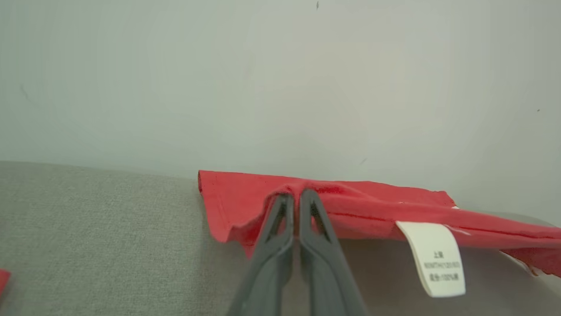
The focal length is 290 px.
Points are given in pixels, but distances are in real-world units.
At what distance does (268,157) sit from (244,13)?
0.234 metres

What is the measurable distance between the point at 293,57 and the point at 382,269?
1.107 ft

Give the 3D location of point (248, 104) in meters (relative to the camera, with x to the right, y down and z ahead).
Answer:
(-0.053, -0.088, 0.479)

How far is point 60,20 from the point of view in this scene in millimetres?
383

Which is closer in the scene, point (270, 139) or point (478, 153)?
point (270, 139)

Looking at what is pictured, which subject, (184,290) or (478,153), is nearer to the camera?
(184,290)

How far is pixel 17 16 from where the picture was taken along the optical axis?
1.216 feet

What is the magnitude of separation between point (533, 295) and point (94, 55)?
63.6 centimetres

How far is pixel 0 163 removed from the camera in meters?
0.307

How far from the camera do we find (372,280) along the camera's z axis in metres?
0.264

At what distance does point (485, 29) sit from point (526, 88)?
7.26 inches

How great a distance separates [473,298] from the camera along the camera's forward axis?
10.67 inches

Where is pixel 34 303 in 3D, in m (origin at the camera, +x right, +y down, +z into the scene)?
(-0.154, 0.091, 0.174)

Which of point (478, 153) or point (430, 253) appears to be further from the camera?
point (478, 153)

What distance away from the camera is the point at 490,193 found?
692 millimetres

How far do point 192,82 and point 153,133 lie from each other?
0.104 meters

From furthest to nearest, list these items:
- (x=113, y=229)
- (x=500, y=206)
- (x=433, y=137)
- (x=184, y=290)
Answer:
1. (x=500, y=206)
2. (x=433, y=137)
3. (x=113, y=229)
4. (x=184, y=290)

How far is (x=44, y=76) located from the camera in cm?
40.4

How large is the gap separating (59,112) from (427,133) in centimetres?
64.3

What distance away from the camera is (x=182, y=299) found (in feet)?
0.657

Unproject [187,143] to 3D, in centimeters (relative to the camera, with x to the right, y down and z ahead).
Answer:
(-15.5, -2.4, 48.5)

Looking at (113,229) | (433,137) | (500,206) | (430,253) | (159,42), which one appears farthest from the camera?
(500,206)

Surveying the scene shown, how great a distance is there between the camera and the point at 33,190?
0.886 ft
